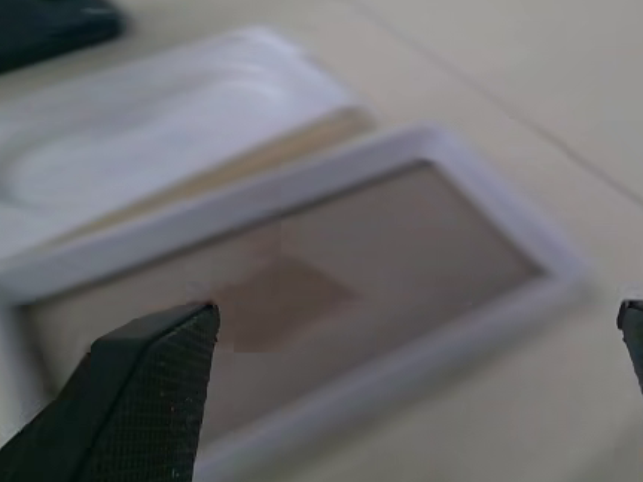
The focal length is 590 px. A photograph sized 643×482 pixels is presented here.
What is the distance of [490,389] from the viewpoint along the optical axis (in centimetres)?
17.7

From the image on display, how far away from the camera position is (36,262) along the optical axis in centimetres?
21.0

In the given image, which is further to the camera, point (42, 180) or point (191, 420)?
point (42, 180)

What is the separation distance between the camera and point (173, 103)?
280mm

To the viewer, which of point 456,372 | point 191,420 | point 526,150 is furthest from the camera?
point 526,150

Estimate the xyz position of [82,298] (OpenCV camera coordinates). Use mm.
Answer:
(-81, 20, 207)

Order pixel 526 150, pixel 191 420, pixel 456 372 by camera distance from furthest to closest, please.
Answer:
pixel 526 150 > pixel 456 372 > pixel 191 420

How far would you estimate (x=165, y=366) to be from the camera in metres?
0.080

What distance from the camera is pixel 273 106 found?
27.5 cm

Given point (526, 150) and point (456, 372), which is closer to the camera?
point (456, 372)

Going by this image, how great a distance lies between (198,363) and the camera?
93mm

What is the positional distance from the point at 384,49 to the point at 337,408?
0.682ft

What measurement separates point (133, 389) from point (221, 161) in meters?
0.186

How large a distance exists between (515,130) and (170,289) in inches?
6.52

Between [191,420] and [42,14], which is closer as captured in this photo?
[191,420]

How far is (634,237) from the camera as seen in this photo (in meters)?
0.222

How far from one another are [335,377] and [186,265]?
0.072 meters

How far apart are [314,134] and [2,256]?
13.1 centimetres

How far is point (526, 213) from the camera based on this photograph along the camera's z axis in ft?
0.755

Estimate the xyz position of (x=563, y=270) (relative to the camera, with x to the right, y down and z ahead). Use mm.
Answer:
(90, 11, 212)

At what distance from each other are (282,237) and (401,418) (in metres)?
0.086

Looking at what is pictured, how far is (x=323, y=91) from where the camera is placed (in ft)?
0.934

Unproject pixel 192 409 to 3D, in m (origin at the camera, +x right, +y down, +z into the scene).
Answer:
(-0.019, 0.026, 0.089)
